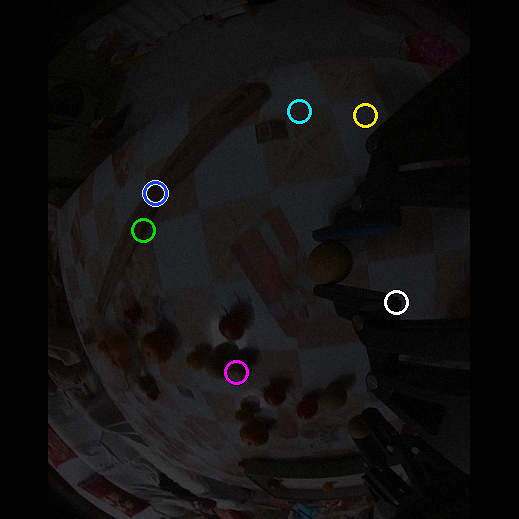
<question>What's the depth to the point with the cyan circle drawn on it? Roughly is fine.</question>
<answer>approximately 12 cm</answer>
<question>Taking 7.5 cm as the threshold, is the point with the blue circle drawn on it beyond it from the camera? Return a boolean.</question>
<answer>true</answer>
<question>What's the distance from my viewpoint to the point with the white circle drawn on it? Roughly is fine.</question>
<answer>approximately 6 cm</answer>
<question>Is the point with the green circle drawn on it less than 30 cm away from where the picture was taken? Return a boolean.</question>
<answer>true</answer>
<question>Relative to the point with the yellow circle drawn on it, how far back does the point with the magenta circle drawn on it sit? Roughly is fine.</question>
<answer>approximately 4 cm</answer>
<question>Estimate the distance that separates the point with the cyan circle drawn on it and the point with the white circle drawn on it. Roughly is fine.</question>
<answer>approximately 15 cm</answer>
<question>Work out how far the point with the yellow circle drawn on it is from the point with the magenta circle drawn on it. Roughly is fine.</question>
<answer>approximately 24 cm</answer>
